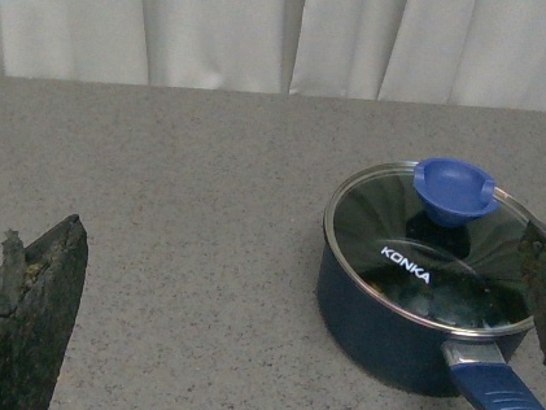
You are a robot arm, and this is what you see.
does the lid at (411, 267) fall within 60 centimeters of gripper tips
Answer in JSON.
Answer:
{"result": true}
